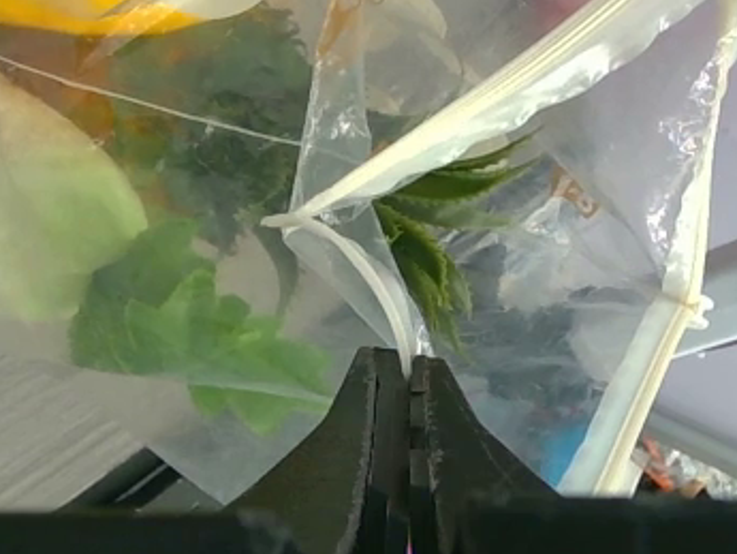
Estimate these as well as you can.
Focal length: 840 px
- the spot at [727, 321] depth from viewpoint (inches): 20.1
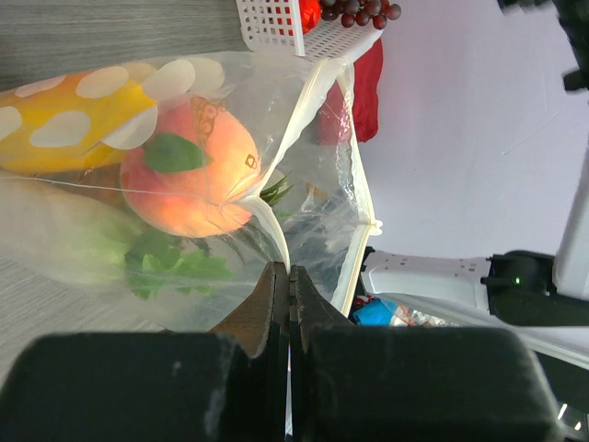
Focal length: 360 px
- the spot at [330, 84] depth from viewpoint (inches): 7.0
